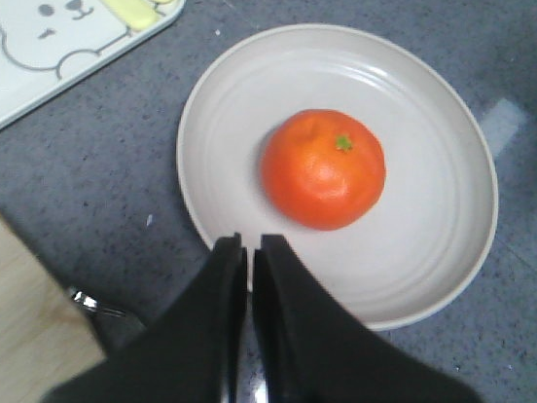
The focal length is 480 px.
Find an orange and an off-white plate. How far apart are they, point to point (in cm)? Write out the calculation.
Orange: pixel (322, 160), depth ≈ 25.0 cm
Off-white plate: pixel (393, 267), depth ≈ 29.5 cm
Gap across the image ≈ 8.3 cm
Depth gap = 29.5 - 25.0 = 4.5 cm
Straight-line distance = √(gap across the image² + depth gap²) = √(8.3² + 4.5²) = 9.4 cm
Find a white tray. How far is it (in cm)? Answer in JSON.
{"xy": [0, 67], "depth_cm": 29.9}
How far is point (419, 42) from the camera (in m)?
0.376
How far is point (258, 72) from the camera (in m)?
0.325
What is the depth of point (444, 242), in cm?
30.0
